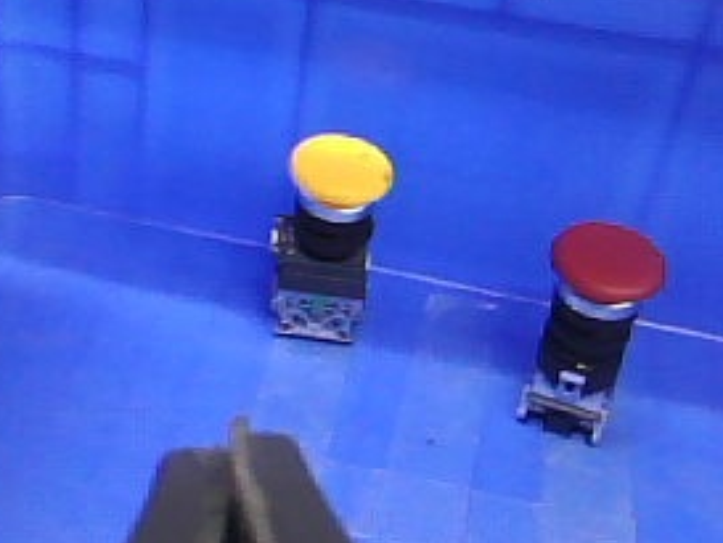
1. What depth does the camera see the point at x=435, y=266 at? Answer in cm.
52
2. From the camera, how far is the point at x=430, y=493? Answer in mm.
448
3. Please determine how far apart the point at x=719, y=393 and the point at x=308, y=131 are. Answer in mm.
179
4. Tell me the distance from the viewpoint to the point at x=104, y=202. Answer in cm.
53
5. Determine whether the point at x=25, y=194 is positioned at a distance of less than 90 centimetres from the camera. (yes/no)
Yes.
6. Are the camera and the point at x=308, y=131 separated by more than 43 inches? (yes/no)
No.
